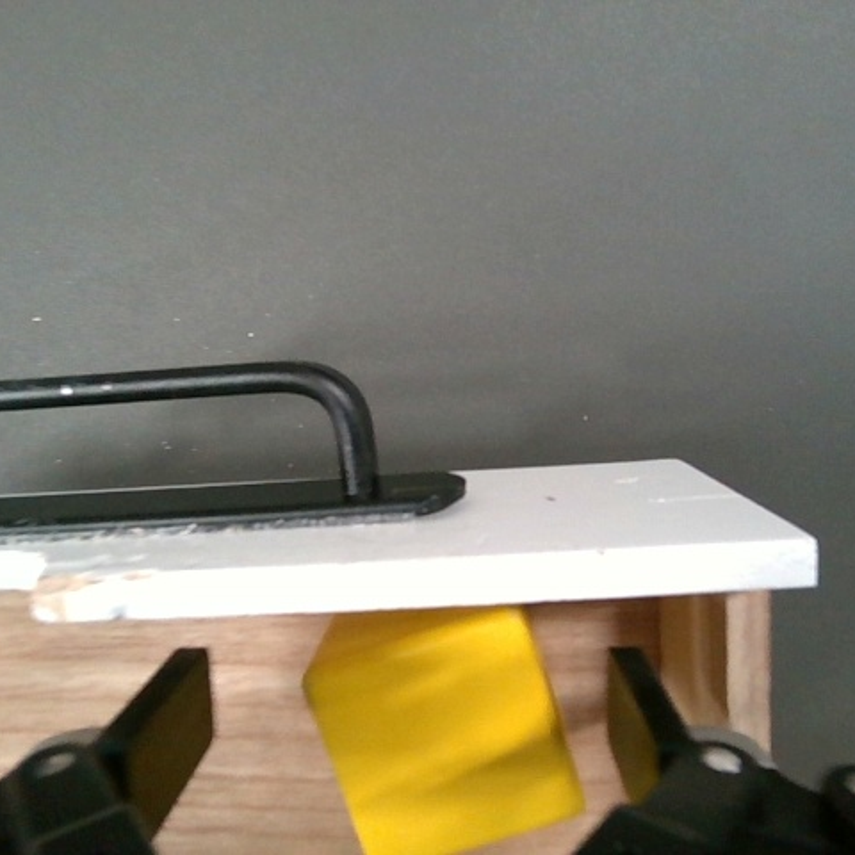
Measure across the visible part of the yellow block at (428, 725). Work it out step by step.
True size ~ 4.9 cm
Edge pixels: (332, 756), (549, 686)
Size in the image = sqrt((549 - 332)**2 + (756 - 686)**2) = 228 px
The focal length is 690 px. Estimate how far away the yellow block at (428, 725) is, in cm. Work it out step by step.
Depth = focal length * true size / size in the image = 690 * 4.9 / 228 = 14.8 cm
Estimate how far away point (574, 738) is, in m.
0.196
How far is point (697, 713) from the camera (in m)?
0.161
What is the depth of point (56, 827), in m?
0.086
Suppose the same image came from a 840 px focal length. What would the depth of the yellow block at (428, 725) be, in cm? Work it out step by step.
Depth = focal length * true size / size in the image = 840 * 4.9 / 228 = 18.1 cm
